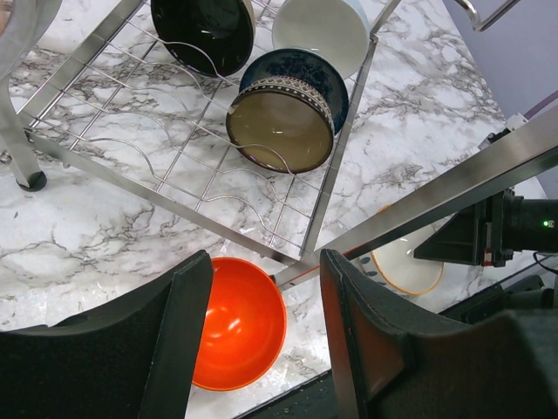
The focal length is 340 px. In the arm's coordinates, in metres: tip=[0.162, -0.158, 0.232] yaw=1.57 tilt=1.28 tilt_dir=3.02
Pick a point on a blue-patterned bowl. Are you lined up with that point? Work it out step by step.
Blue-patterned bowl: at (301, 65)
Where the gripper would land, going straight down: (193, 310)
Error right in the image ≈ 0.065 m
Error up in the image ≈ 0.219 m
Image right, in the arm's axes = (cos(yaw), sin(yaw)) = (cos(1.57), sin(1.57)) = (0.001, 1.000)
Image up, in the arm's axes = (-sin(yaw), cos(yaw)) = (-1.000, 0.001)
Move = error right × image right + error up × image up = 0.065 × (0.001, 1.000) + 0.219 × (-1.000, 0.001) = (-0.219, 0.065) m
Goal = tip + move = (0.162, -0.158) + (-0.219, 0.065) = (-0.057, -0.093) m
Distance to move = √((-0.219)² + 0.065²) = 0.228 m
Lined up (within 0.02 m)? 0.228 ≥ 0.02, so no
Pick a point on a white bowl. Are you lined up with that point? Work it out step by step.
White bowl: at (332, 28)
Where the gripper would land, going straight down: (193, 310)
Error right in the image ≈ 0.117 m
Error up in the image ≈ 0.311 m
Image right, in the arm's axes = (cos(yaw), sin(yaw)) = (cos(1.57), sin(1.57)) = (0.001, 1.000)
Image up, in the arm's axes = (-sin(yaw), cos(yaw)) = (-1.000, 0.001)
Move = error right × image right + error up × image up = 0.117 × (0.001, 1.000) + 0.311 × (-1.000, 0.001) = (-0.311, 0.117) m
Goal = tip + move = (0.162, -0.158) + (-0.311, 0.117) = (-0.149, -0.041) m
Distance to move = √((-0.311)² + 0.117²) = 0.332 m
Lined up (within 0.02 m)? 0.332 ≥ 0.02, so no
